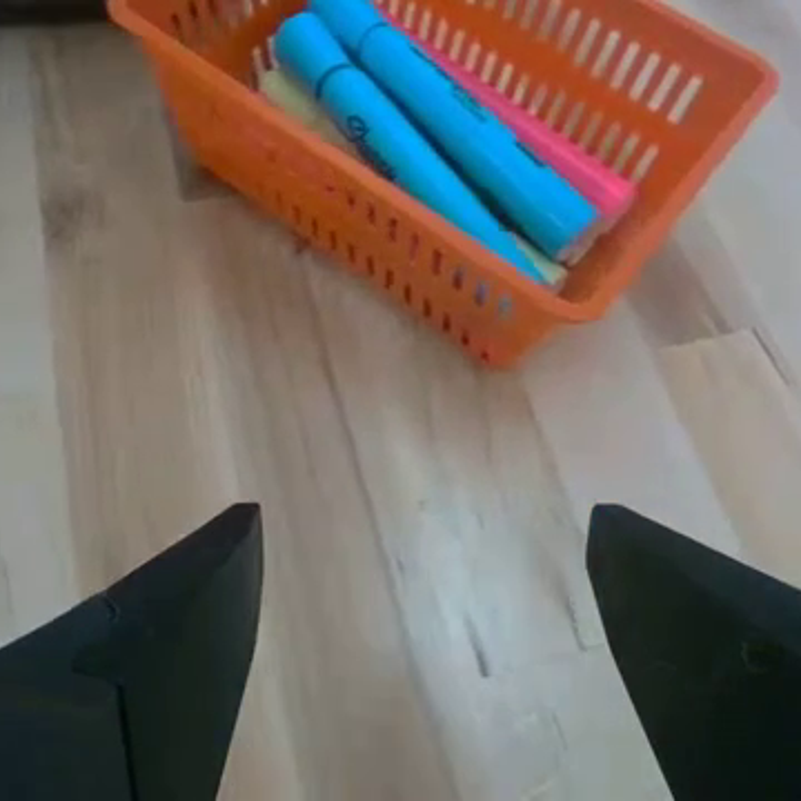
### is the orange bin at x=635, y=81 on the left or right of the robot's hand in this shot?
right

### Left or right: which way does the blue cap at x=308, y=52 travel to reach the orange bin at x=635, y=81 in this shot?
right

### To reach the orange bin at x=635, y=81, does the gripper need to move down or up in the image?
up

